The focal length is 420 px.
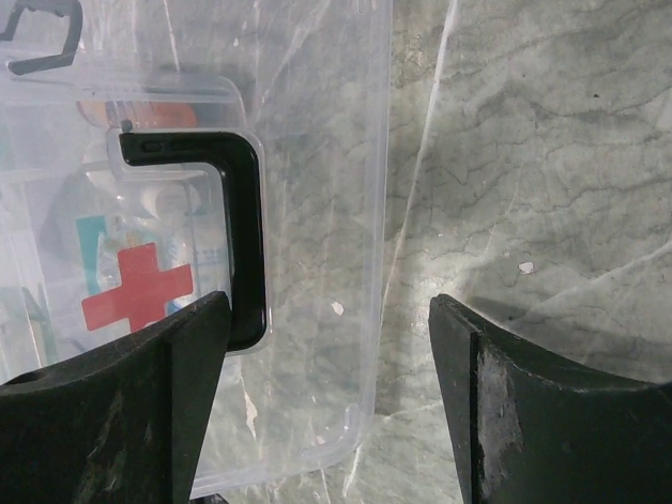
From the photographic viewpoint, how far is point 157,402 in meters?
0.092

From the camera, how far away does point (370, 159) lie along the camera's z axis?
6.67 inches

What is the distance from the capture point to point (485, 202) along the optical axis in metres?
0.138

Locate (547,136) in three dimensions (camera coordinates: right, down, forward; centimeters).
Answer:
(6.1, -3.3, 11.9)

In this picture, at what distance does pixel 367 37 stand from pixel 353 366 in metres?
0.147

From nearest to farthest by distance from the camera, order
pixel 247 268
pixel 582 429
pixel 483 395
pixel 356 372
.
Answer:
pixel 582 429
pixel 483 395
pixel 247 268
pixel 356 372

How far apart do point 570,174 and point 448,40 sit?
2.28 inches

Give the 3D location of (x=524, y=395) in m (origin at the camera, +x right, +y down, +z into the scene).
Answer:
(0.033, 0.025, 0.072)

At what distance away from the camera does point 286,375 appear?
259mm

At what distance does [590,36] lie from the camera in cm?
10.6

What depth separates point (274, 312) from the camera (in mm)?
251

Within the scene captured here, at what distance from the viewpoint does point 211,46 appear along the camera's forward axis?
233 millimetres

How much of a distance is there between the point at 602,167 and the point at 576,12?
0.135ft

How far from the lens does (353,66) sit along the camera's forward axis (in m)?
0.165

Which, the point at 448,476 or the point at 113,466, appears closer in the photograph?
the point at 113,466

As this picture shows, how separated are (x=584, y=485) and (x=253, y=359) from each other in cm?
24.5

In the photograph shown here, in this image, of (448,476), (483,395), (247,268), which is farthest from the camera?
(448,476)

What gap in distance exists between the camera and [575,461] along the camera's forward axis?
0.198ft

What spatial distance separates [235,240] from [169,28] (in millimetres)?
191

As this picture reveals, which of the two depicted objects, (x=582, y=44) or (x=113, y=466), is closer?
(x=113, y=466)

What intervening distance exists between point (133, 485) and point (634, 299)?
0.425 ft

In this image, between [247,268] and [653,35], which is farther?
[247,268]

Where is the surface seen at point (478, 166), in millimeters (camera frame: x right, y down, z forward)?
(47, -28, 137)
